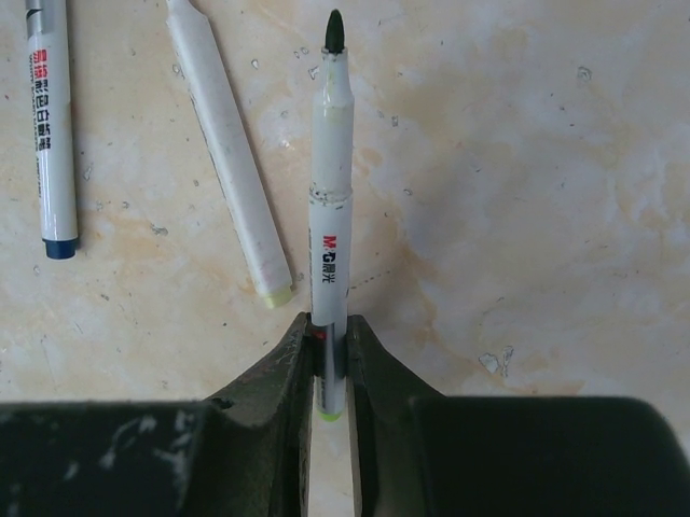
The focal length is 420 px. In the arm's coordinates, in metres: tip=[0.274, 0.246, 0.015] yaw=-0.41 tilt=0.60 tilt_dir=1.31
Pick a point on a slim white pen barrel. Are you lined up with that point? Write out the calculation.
Slim white pen barrel: at (190, 27)
Spot straight below the gripper: (334, 319)
Error right in the picture ~ -0.041 m
Error up in the picture ~ 0.092 m
Picture right, in the arm's axes = (cos(yaw), sin(yaw)) = (cos(-0.41), sin(-0.41)) = (0.917, -0.399)
Picture up, in the arm's axes = (-sin(yaw), cos(yaw)) = (0.399, 0.917)
Move = error right * picture right + error up * picture up = -0.041 * (0.917, -0.399) + 0.092 * (0.399, 0.917) = (-0.001, 0.101) m
Goal = tip + move = (0.274, 0.246) + (-0.001, 0.101) = (0.273, 0.347) m
Distance to move = sqrt((-0.001)**2 + 0.101**2) = 0.101 m
Lined up (within 0.02 m)? 0.101 >= 0.02, so no
